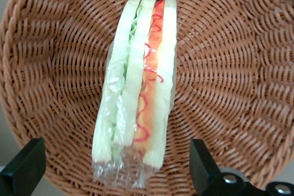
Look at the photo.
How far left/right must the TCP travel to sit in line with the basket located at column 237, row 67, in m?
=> right by 0.118
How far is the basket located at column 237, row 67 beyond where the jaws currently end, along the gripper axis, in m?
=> 0.100
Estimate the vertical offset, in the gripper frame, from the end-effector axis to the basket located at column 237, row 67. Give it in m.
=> up by 0.033
